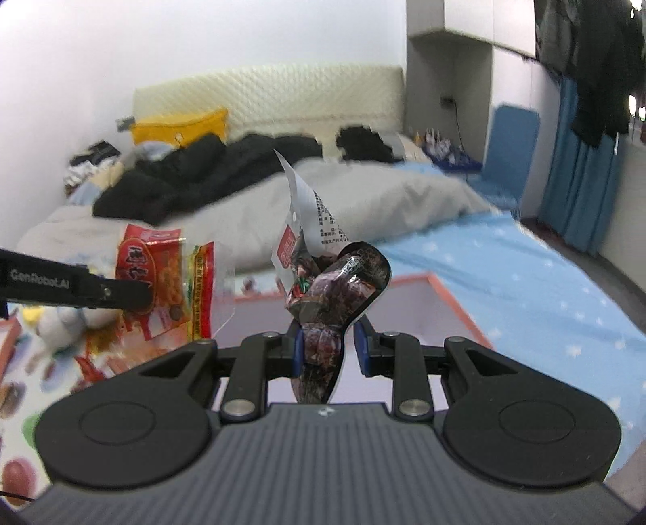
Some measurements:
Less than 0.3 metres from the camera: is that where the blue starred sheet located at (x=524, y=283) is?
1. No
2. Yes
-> 1
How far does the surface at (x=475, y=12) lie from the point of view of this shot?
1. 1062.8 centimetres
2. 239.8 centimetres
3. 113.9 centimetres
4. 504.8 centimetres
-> 3
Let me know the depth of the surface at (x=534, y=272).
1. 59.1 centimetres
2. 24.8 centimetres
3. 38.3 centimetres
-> 1
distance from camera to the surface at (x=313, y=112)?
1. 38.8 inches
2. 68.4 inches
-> 2
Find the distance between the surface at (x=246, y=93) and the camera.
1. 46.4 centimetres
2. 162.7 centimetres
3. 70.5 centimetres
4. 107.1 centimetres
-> 2
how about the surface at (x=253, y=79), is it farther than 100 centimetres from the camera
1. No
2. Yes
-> 2
